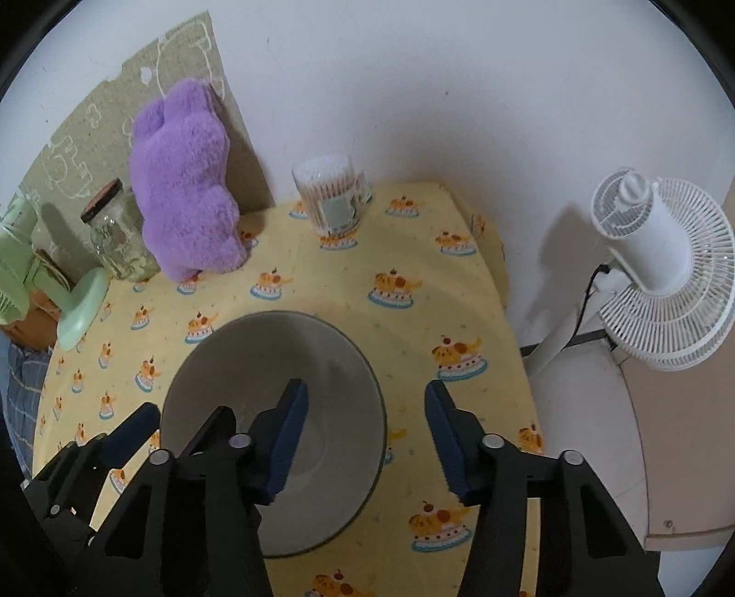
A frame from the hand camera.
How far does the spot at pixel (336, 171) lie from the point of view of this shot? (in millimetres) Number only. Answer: 231
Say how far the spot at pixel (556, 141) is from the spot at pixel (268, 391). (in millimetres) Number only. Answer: 440
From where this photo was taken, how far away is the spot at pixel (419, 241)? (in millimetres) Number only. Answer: 263
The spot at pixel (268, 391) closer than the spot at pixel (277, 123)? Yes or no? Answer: yes
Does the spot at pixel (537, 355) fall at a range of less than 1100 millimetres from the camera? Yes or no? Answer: yes
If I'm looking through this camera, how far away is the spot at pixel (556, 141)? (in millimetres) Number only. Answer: 265
